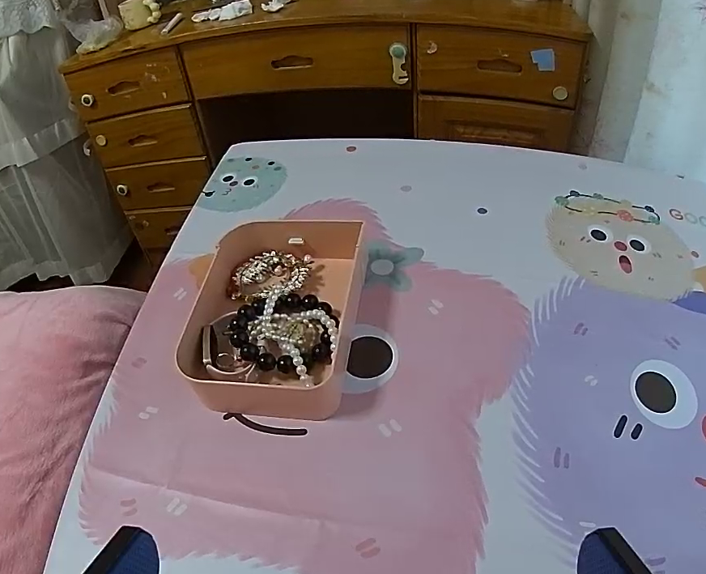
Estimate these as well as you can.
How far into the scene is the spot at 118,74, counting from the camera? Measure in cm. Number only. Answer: 101.2
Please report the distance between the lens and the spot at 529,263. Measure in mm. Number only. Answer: 461
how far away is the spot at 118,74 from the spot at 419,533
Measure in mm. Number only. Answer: 1150
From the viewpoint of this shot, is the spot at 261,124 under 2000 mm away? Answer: yep
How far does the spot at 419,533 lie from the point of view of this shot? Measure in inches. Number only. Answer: 11.8
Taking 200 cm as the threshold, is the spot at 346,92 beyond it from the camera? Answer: nope
